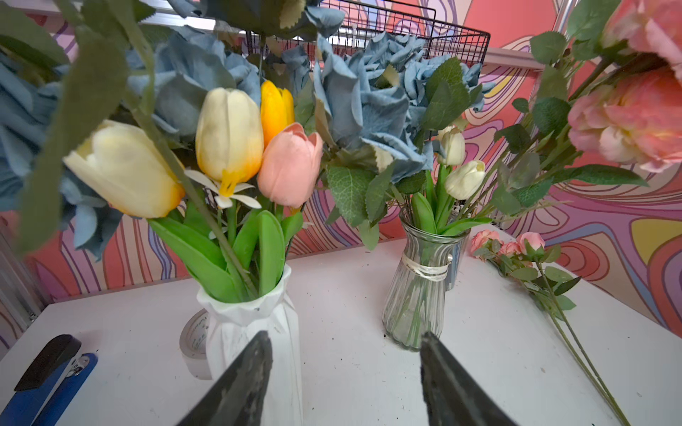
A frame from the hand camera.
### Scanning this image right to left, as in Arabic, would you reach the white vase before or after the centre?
after

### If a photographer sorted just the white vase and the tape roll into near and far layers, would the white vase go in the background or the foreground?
the foreground

